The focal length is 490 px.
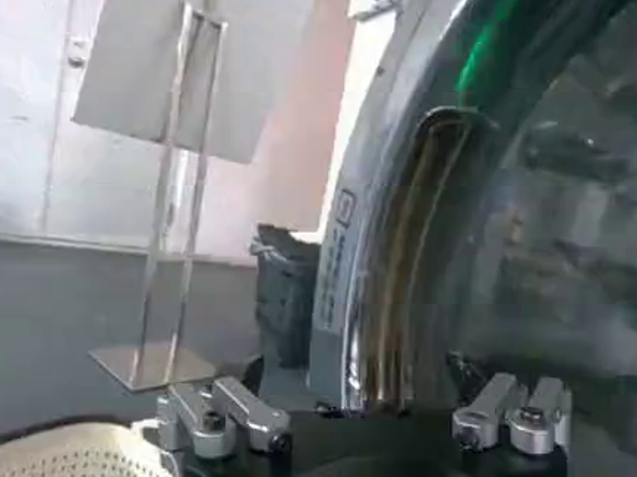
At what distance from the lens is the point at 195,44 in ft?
4.49

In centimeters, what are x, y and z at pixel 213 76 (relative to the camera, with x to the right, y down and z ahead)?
(-30.4, -46.8, 142.9)

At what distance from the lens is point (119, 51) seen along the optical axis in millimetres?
1255

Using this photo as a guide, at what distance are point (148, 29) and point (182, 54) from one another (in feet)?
0.33

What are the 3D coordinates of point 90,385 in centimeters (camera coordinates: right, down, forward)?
(-60.7, 39.1, 129.6)

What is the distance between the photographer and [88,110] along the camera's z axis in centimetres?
126.1

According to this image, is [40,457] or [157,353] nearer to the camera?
[40,457]

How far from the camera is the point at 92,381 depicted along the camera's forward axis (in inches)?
52.33

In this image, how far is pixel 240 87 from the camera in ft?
4.95

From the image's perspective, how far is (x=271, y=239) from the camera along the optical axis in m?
1.69

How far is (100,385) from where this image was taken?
1305 millimetres

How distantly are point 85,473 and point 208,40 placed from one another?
114.1 centimetres

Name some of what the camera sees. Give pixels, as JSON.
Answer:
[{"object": "metal sign stand", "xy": [177, 193]}]

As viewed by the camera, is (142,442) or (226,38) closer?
(142,442)

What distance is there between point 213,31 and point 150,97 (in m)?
0.26

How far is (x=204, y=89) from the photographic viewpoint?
56.23 inches

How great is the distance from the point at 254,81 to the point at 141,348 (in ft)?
2.87
